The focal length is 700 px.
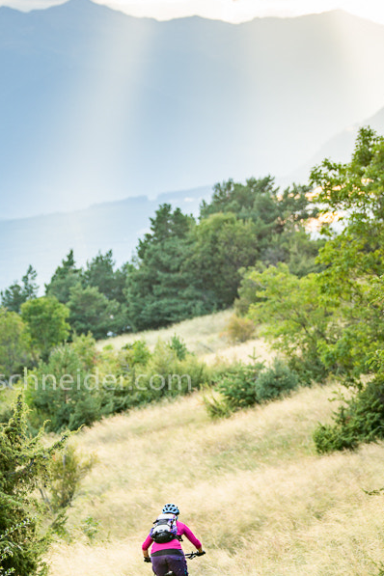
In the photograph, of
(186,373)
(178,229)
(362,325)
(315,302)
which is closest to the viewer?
(362,325)

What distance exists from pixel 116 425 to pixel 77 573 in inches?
611

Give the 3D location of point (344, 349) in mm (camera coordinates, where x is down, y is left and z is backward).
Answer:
(1571, -3790, -17749)

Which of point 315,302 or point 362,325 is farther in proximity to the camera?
point 315,302

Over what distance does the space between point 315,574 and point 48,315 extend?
181ft

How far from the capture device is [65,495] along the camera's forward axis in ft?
59.2

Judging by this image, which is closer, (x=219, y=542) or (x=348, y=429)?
(x=219, y=542)

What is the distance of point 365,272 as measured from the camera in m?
17.4

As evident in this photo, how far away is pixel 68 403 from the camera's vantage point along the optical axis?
2938 centimetres

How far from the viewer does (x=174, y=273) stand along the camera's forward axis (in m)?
70.9

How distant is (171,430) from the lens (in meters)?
24.6

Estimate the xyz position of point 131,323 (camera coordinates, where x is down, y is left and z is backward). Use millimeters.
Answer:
(3638, 6059, -70249)

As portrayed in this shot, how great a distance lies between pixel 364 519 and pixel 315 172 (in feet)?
31.5

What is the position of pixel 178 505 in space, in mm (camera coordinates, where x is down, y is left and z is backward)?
(4873, 283, -15350)

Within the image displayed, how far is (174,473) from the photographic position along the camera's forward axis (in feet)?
62.7

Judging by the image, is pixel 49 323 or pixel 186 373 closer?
pixel 186 373

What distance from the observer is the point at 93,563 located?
1235cm

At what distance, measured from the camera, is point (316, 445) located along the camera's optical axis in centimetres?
1738

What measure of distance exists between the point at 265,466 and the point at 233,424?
209 inches

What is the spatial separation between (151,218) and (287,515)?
2511 inches

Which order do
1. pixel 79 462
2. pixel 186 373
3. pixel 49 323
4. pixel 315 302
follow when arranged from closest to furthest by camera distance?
pixel 79 462, pixel 315 302, pixel 186 373, pixel 49 323

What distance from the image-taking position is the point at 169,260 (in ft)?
233

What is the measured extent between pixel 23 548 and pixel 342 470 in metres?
8.18
